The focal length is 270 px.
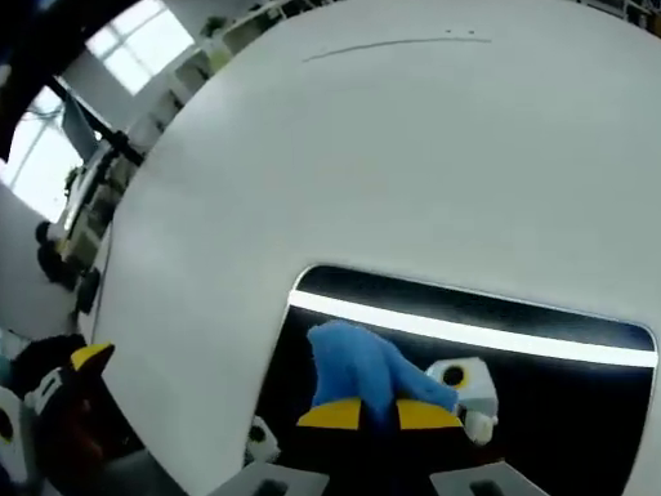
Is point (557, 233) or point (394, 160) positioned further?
point (394, 160)

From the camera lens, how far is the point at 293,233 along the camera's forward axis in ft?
0.675

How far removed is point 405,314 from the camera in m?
0.139

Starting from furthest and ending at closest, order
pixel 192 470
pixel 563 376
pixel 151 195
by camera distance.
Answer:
pixel 151 195
pixel 192 470
pixel 563 376

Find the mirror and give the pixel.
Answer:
[557,414]

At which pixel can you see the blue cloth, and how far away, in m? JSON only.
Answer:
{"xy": [357, 365], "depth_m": 0.103}

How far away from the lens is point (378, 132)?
8.70 inches

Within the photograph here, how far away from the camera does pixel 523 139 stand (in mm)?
160

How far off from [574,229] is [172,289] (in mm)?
349

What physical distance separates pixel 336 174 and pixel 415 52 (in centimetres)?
23.4

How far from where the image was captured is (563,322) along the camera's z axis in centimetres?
9.8

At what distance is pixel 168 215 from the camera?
328 mm

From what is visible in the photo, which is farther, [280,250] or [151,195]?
[151,195]

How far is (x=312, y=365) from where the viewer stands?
14.9cm

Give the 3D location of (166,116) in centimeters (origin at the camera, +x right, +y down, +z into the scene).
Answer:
(-277.6, -224.0, 354.8)

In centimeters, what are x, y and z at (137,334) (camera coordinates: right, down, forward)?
(-23.9, 9.4, 25.6)

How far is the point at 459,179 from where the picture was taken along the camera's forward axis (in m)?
0.168

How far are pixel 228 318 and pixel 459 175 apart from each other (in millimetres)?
201

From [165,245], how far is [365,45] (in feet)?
1.319
